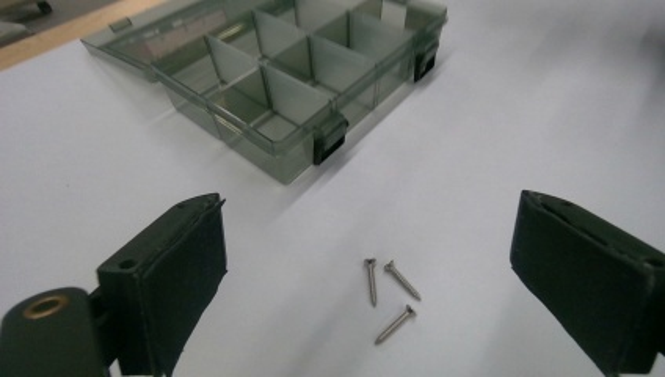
From this vantage point, how far off is the point at <559, 189> in cm?
Answer:
21.2 centimeters
At what distance from the camera does the point at <405, 250> appear in cm?
Answer:
19.0 centimeters
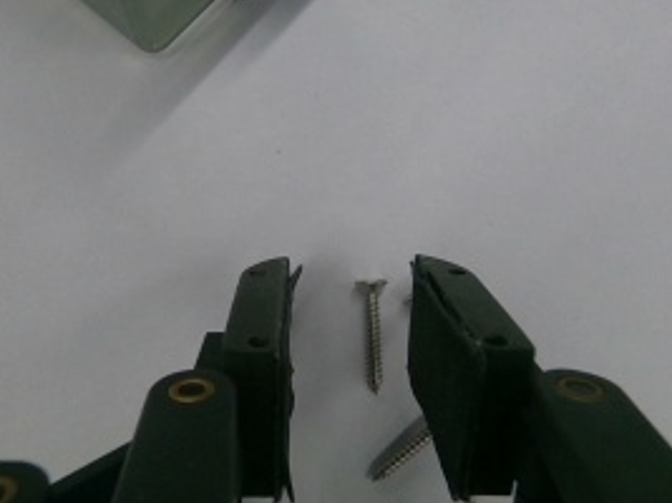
From this vantage point, how far off is the point at <21, 388> in cm?
Answer:
10.9 centimeters
At what distance from the camera does the point at <39, 207> appear in cm?
Answer:
11.7 centimeters
